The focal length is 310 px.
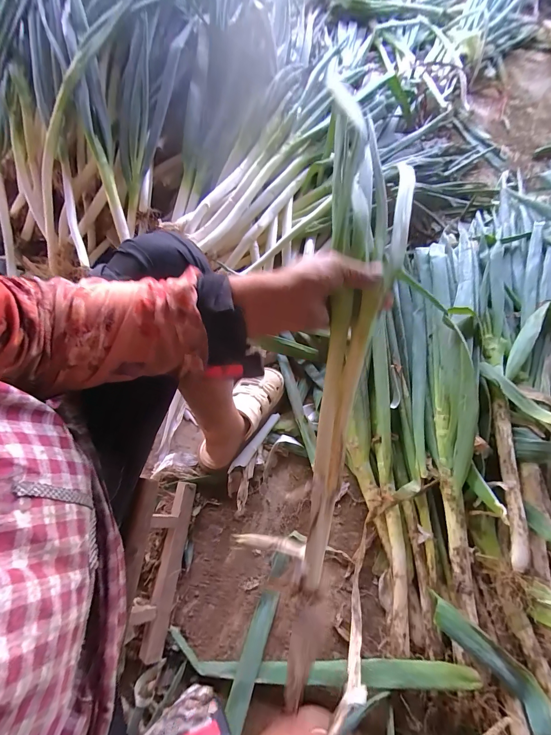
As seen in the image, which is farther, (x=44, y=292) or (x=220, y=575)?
(x=220, y=575)

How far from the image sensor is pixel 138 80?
0.780m

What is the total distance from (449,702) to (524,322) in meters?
0.666

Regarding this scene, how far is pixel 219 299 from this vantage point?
26.7 cm

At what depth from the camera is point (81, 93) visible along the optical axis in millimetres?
736

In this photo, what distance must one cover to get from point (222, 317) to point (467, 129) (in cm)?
141.2

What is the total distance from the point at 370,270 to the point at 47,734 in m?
0.405

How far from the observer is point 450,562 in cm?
51.8

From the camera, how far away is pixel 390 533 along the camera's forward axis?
58.6cm

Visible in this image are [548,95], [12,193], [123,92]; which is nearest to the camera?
[123,92]

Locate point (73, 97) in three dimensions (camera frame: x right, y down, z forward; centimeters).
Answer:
(-48.1, -64.4, 74.2)

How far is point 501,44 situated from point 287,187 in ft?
4.614

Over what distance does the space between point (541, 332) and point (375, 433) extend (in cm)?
36.0

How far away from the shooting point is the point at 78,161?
792mm

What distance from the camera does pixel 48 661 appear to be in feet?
0.565

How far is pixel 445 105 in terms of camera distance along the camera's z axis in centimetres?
106.3

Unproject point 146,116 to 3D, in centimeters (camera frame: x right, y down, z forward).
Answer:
(-32.6, -63.4, 78.7)

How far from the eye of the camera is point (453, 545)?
1.691 feet

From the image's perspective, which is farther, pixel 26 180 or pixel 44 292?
pixel 26 180

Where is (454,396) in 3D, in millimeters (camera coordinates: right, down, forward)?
(324, 53, 565)

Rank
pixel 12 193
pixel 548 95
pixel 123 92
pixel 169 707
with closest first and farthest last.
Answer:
pixel 169 707 < pixel 123 92 < pixel 12 193 < pixel 548 95

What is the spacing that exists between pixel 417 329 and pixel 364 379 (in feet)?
0.527
